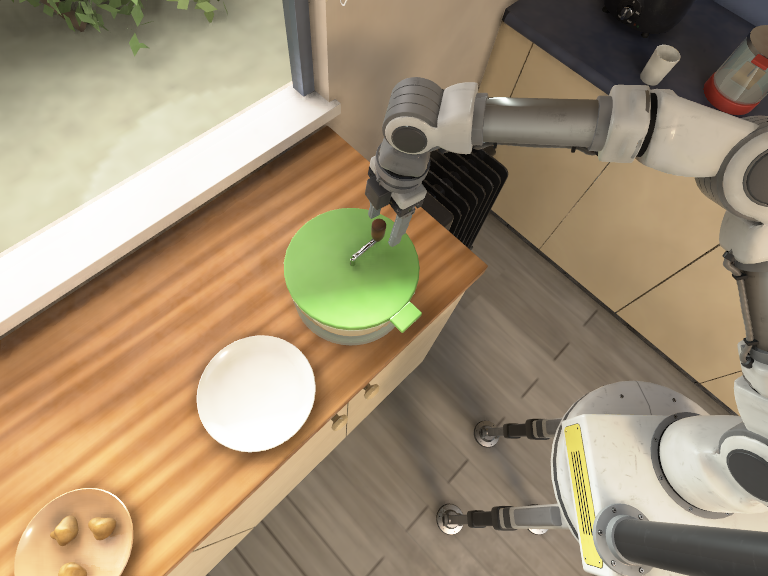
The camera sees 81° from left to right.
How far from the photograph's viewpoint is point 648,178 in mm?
1374

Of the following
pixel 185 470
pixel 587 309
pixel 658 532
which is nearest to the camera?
pixel 658 532

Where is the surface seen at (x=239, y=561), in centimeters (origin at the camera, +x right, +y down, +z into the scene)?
(-47.7, 90.2, 149.2)

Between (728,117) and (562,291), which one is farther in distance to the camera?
(562,291)

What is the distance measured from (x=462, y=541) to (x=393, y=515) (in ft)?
0.83

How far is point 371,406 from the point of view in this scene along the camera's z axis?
57.68 inches

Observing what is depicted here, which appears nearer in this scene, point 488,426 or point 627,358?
point 488,426

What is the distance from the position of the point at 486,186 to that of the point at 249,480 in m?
1.12

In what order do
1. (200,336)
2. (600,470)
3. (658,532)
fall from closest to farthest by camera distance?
(658,532), (600,470), (200,336)

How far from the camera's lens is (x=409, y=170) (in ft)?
1.77

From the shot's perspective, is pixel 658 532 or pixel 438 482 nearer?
pixel 658 532

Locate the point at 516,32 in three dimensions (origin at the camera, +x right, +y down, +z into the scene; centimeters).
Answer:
(40.6, -78.3, 138.6)

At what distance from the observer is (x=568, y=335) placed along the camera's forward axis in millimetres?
1922

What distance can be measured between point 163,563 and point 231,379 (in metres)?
0.30

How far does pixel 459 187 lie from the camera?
1454 millimetres

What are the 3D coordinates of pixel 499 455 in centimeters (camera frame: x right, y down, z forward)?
(43.3, 62.9, 169.8)

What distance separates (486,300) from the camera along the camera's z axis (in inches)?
77.06

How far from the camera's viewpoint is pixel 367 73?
1095 mm

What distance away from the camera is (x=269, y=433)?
80.7cm

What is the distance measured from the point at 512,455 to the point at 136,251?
4.725 feet

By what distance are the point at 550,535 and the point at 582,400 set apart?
1057 millimetres

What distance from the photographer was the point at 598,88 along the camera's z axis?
4.297 ft

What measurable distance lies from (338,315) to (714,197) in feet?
1.74
